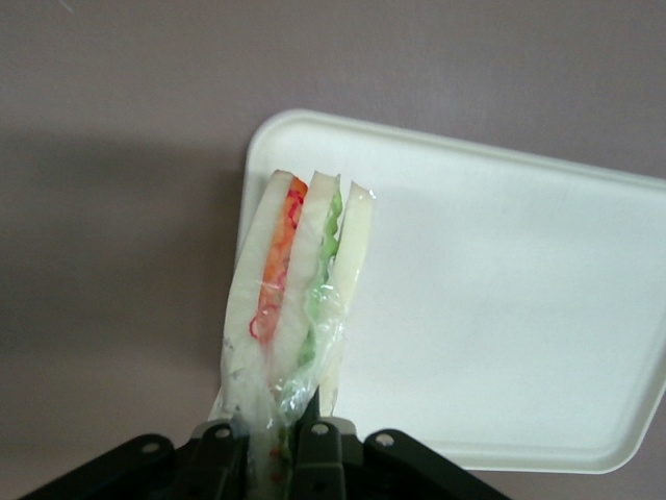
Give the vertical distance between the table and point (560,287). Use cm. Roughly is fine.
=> 0
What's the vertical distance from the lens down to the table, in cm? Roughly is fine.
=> 29
